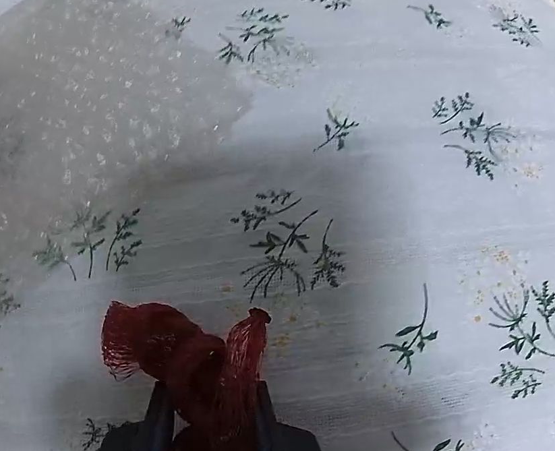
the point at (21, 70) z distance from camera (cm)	18.9
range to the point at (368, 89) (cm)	17.6
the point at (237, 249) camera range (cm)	14.7
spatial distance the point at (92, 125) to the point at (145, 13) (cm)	8.0
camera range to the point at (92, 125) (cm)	17.0
